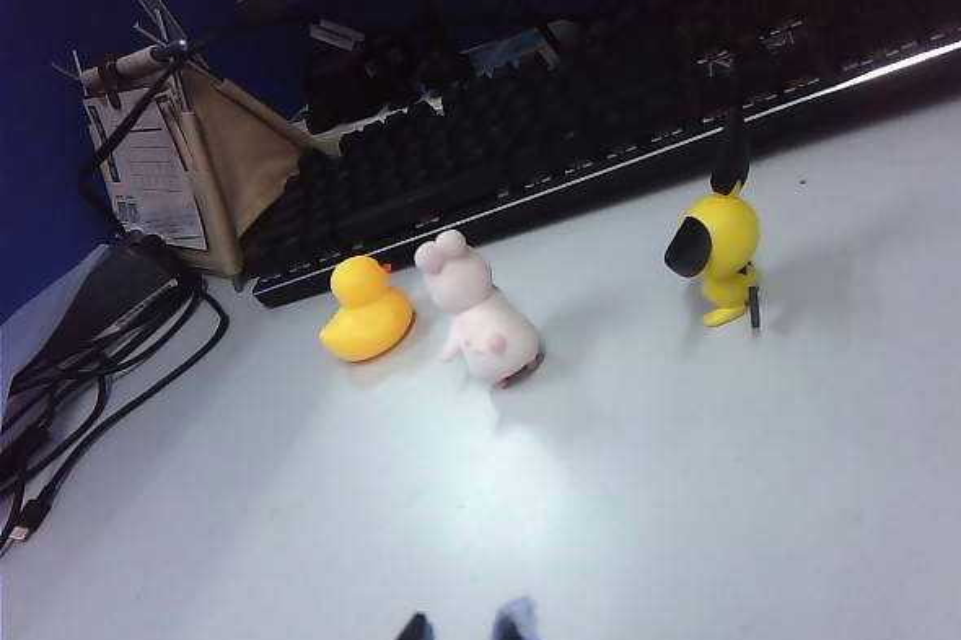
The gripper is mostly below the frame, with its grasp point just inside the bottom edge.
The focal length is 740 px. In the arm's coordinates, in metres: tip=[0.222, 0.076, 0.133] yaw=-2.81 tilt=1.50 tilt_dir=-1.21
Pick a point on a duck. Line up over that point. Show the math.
Duck: pixel (364, 308)
Spot straight below the gripper: below the picture
Error right in the picture ≈ -0.126 m
Error up in the picture ≈ 0.256 m
Picture right, in the arm's axes = (cos(yaw), sin(yaw)) = (cos(-2.81), sin(-2.81)) = (-0.946, -0.326)
Picture up, in the arm's axes = (-sin(yaw), cos(yaw)) = (0.326, -0.946)
Move = error right × picture right + error up × picture up = -0.126 × (-0.946, -0.326) + 0.256 × (0.326, -0.946) = (0.203, -0.201) m
Target = tip + move = (0.222, 0.076) + (0.203, -0.201) = (0.425, -0.125) m
Length of the move = √(0.203² + (-0.201)²) = 0.286 m
Lined up to begin with (within 0.02 m)? 0.286 ≥ 0.02, so no
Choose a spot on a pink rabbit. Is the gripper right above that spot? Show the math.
Pink rabbit: pixel (479, 328)
Spot straight below the gripper: below the picture
Error right in the picture ≈ -0.053 m
Error up in the picture ≈ 0.195 m
Picture right, in the arm's axes = (cos(yaw), sin(yaw)) = (cos(-2.81), sin(-2.81)) = (-0.946, -0.326)
Picture up, in the arm's axes = (-sin(yaw), cos(yaw)) = (0.326, -0.946)
Move = error right × picture right + error up × picture up = -0.053 × (-0.946, -0.326) + 0.195 × (0.326, -0.946) = (0.114, -0.167) m
Target = tip + move = (0.222, 0.076) + (0.114, -0.167) = (0.336, -0.091) m
Length of the move = √(0.114² + (-0.167)²) = 0.202 m
Lined up (within 0.02 m)? 0.202 ≥ 0.02, so no
